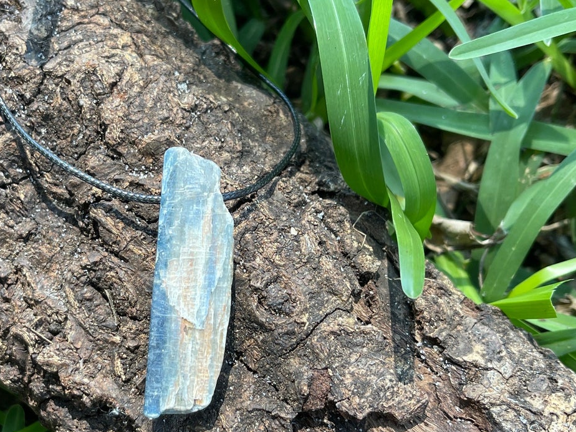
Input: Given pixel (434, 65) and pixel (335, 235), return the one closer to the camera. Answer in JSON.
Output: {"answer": "pixel (335, 235)"}
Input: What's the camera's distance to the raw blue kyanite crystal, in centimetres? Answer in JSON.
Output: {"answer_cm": 17.1}
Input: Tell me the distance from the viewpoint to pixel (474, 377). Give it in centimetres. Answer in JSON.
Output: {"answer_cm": 17.1}
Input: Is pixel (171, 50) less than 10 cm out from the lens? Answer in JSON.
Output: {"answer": false}
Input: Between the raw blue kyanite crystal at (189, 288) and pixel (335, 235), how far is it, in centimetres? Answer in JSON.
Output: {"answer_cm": 2.8}
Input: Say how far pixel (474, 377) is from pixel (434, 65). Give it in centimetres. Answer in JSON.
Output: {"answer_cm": 7.3}
